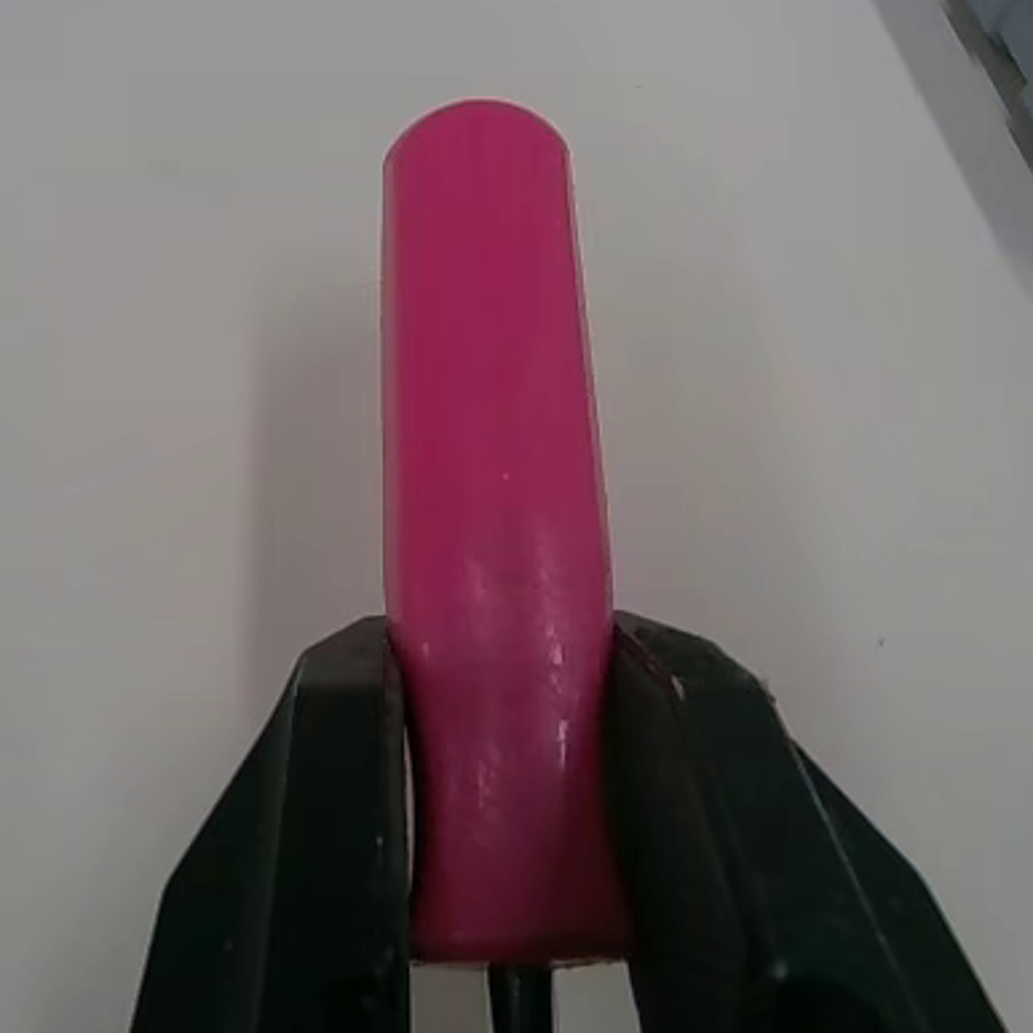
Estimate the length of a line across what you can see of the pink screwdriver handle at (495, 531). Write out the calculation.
Actual span ≈ 1.9 cm
Endpoints: (386, 537), (603, 527)
Apparent span = √((603 − 386)² + (537 − 527)²) = 217 px
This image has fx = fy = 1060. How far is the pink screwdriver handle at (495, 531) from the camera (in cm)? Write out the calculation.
Depth = focal length × actual span / apparent span = 1060 × 1.9 / 217 = 9.3 cm
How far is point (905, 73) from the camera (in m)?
0.166
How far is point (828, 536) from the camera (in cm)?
13.4
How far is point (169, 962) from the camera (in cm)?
6.2
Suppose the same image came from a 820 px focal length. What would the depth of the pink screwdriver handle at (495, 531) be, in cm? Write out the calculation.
Depth = focal length × actual span / apparent span = 820 × 1.9 / 217 = 7.2 cm
